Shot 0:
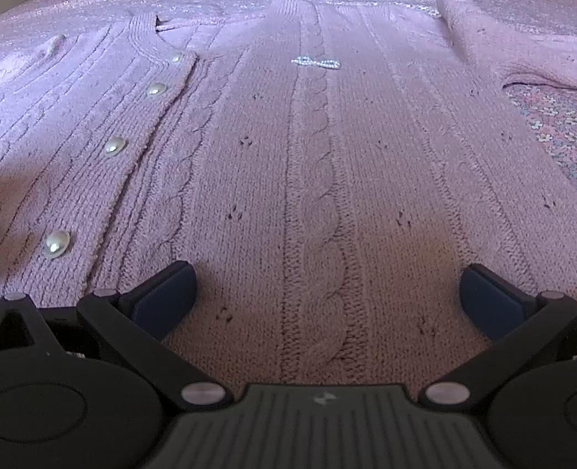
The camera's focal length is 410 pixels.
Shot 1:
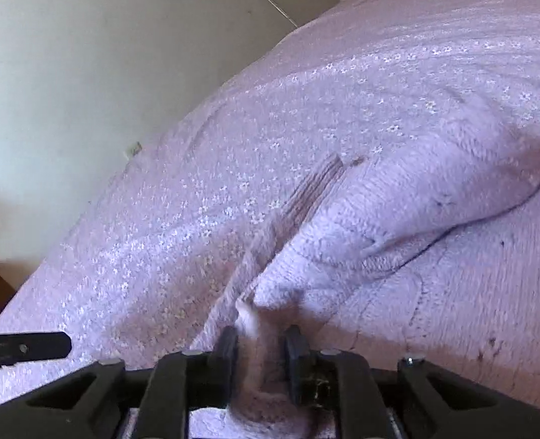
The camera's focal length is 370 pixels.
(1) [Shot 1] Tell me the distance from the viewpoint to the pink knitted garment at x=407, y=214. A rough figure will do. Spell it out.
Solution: one hundred sixty-one millimetres
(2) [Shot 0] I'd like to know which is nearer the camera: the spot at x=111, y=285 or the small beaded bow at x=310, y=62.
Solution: the spot at x=111, y=285
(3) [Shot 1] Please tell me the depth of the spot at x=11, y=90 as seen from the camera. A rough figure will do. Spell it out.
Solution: one thousand two hundred twenty-nine millimetres
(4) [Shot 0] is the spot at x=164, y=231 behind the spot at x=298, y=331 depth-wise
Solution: yes
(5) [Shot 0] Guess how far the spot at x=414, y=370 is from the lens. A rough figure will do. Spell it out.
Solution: one hundred three millimetres
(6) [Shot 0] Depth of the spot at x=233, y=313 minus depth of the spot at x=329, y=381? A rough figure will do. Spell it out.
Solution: twenty-two millimetres
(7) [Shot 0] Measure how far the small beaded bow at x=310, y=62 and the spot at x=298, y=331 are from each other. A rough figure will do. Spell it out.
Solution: two hundred eleven millimetres
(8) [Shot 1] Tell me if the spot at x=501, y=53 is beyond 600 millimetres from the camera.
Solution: no
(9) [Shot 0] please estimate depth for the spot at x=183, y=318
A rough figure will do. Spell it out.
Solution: one hundred nineteen millimetres
